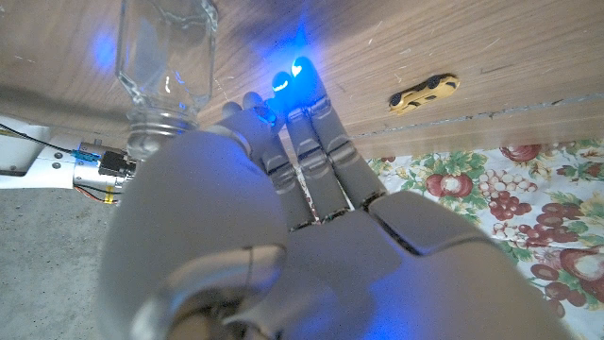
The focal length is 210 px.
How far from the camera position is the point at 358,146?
1.719 ft

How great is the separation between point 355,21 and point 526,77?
0.651ft

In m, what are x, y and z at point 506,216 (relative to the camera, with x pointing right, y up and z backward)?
(0.460, -0.085, -0.464)

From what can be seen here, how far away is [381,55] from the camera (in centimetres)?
18.7

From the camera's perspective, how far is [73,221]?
24.09 inches

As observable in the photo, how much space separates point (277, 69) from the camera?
0.214 metres

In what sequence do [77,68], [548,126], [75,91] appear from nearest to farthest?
[77,68] → [75,91] → [548,126]

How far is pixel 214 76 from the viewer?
0.750ft

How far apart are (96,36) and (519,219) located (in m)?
0.724

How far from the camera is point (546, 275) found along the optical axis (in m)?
0.417

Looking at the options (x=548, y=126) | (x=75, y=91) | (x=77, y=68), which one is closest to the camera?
(x=77, y=68)

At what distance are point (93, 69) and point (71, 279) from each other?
685mm

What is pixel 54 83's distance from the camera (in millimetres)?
258

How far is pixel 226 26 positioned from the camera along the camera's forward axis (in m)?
0.161

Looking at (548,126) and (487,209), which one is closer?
(548,126)

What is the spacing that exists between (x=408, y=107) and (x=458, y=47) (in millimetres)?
80

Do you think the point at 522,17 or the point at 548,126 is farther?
the point at 548,126

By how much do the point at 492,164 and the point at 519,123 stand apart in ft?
0.633

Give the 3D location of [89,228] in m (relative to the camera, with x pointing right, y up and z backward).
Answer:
(-0.627, -0.147, -0.636)

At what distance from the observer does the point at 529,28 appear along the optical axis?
153 mm

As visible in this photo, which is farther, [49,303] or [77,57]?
[49,303]

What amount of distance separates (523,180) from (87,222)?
1.138 m

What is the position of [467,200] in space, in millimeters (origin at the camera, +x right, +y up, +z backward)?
(413, -57, -511)
